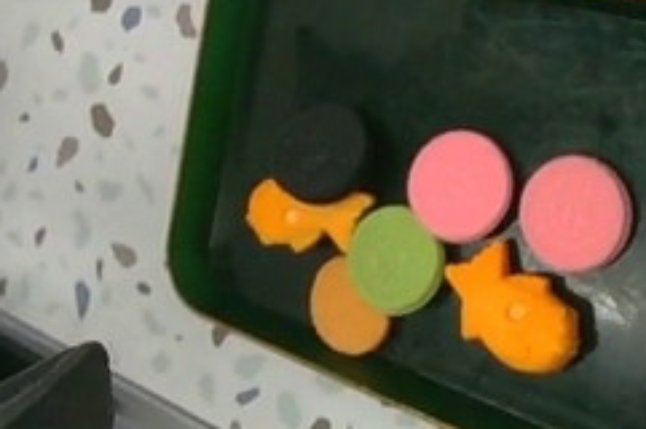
distance from the green round near (x=392, y=250) to the orange fish near (x=513, y=309) is roughly 6.3cm
A gripper closing on the pink cookie near (x=577, y=210) needs an opening of about 4.3cm.
The distance from the camera to the orange fish near (x=513, y=309) comes out to 40.7cm.
